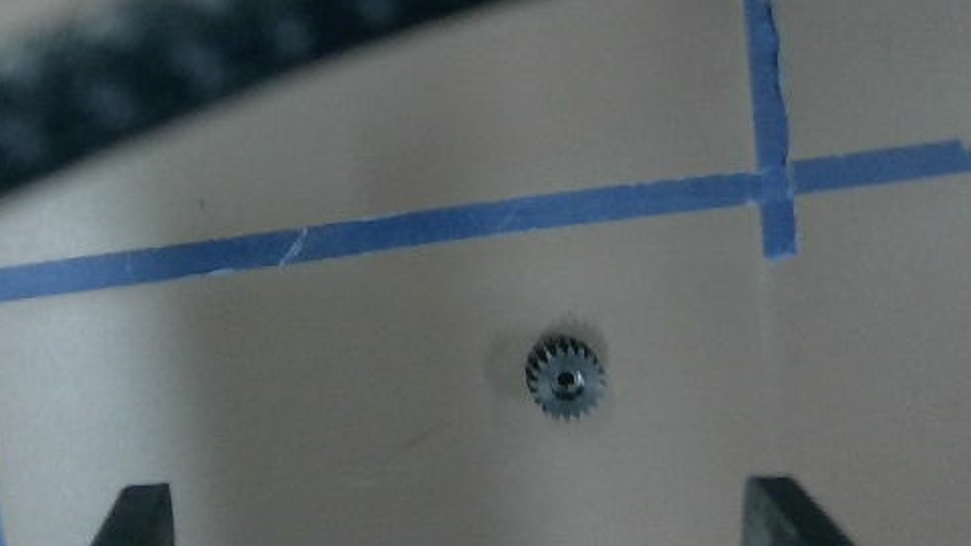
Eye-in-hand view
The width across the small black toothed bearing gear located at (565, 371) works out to 25 mm.
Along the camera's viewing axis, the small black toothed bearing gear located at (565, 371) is 272 mm out.
